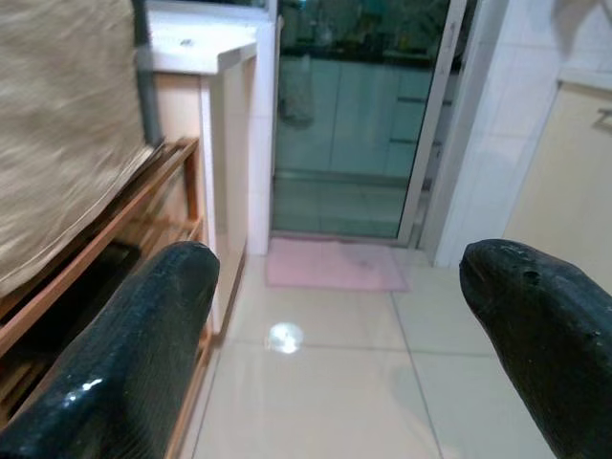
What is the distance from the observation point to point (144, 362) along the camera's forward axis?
62 mm

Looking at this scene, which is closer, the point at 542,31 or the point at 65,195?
the point at 65,195

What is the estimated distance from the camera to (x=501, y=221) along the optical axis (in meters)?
1.320

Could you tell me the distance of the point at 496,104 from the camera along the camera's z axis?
3.759 feet

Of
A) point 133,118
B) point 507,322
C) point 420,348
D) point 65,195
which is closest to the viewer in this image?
point 507,322

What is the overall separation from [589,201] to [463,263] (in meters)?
1.136

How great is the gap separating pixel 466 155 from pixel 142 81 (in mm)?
1004

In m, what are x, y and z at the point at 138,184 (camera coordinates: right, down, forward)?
(-0.243, -0.059, 0.556)

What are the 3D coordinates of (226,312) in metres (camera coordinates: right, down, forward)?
(-0.237, 0.260, 1.144)

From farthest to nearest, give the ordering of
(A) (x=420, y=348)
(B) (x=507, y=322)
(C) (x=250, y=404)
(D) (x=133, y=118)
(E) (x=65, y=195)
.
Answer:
1. (A) (x=420, y=348)
2. (C) (x=250, y=404)
3. (D) (x=133, y=118)
4. (E) (x=65, y=195)
5. (B) (x=507, y=322)

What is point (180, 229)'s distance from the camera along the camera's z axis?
2.630ft

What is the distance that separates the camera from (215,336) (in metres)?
1.065

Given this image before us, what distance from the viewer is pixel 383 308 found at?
48.03 inches

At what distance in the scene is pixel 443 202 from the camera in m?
1.350

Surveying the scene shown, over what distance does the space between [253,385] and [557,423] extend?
97.3 centimetres

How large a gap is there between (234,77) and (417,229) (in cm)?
92.3

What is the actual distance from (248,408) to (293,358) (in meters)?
0.178

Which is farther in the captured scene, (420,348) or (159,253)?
(420,348)

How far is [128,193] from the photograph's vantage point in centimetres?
52.5

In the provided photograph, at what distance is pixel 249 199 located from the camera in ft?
4.205

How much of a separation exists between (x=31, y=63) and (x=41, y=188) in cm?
10.5

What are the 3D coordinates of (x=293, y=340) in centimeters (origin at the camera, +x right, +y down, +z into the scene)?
(-3.6, 32.6, 107.9)
